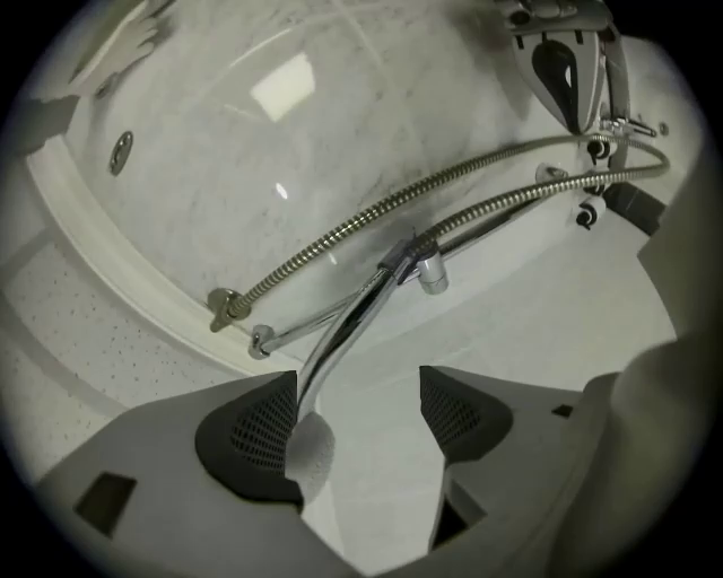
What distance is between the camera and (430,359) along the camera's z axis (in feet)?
1.109

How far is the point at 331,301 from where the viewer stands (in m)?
0.295

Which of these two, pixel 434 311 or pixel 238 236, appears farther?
pixel 434 311

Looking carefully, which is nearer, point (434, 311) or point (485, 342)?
point (485, 342)

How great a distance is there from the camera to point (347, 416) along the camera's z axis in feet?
1.105

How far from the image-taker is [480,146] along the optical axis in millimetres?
161

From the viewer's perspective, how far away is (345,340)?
5.31 inches

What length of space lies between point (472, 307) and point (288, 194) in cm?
42.9

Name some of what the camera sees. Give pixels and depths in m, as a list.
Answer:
- shower head handle [337,338]: 0.134 m

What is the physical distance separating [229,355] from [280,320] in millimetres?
134

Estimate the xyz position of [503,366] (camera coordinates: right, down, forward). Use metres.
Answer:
(0.281, 0.156, 0.254)

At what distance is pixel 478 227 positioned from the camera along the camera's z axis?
19.4 cm

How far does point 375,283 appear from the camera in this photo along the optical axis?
15.7 cm

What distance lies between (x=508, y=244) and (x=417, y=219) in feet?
0.796

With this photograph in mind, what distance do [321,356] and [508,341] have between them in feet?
1.223

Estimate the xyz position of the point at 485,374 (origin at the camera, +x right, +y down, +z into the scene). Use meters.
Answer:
(0.247, 0.172, 0.265)

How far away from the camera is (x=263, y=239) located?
0.203 m

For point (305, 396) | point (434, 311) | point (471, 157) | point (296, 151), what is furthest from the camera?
point (434, 311)
